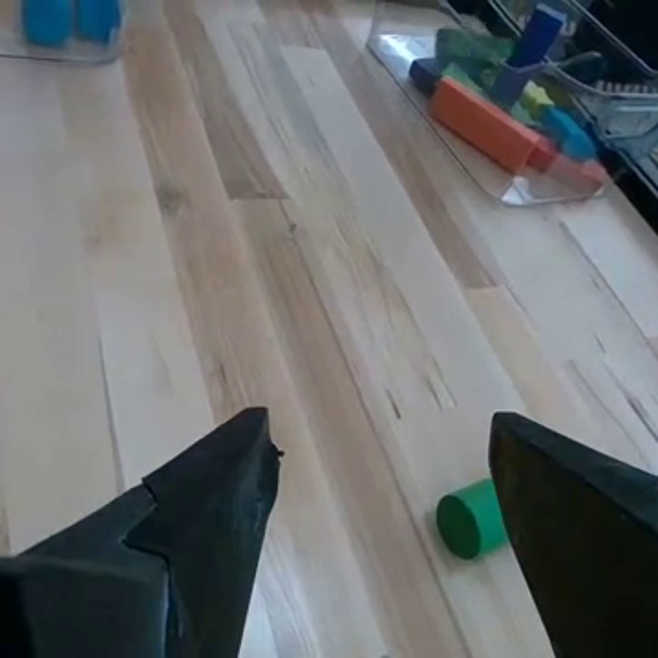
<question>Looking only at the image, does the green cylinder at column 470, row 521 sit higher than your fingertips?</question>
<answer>No.</answer>
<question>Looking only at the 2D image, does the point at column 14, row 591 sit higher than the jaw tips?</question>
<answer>No.</answer>
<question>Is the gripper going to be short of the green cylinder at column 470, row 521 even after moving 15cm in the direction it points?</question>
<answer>No.</answer>
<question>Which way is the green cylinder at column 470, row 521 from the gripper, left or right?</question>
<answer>right</answer>
